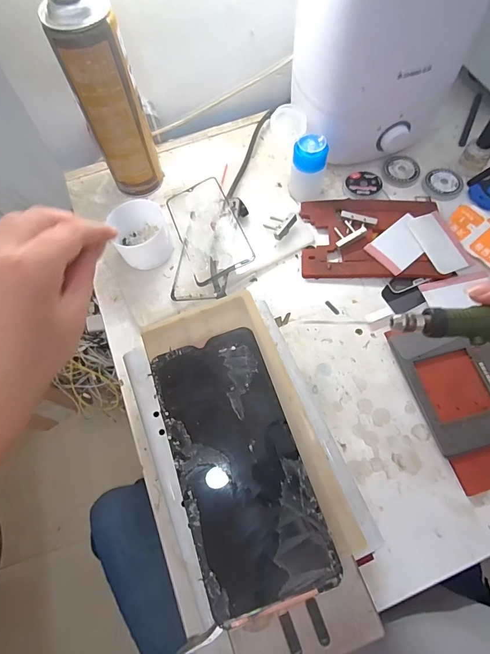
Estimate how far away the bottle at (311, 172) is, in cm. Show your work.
Edges: (312, 133), (303, 202)
Actual size ≈ 8.5 cm
Size in the image = √((312 − 303)² + (202 − 133)²) = 70 px
Focal length ≈ 370 px
Distance from the camera = focal length × actual size / size in the image = 370 × 8.5 / 70 = 44.9 cm
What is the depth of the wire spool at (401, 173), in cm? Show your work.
Edges: (382, 171), (420, 171)
Actual size ≈ 5.1 cm
Size in the image = 420 − 382 = 38 px
Distance from the camera = focal length × actual size / size in the image = 370 × 5.1 / 38 = 49.7 cm
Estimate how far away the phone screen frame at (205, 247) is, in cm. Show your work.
Edges: (210, 177), (210, 299)
Actual size ≈ 14.8 cm
Size in the image = 299 − 177 = 122 px
Distance from the camera = focal length × actual size / size in the image = 370 × 14.8 / 122 = 44.9 cm
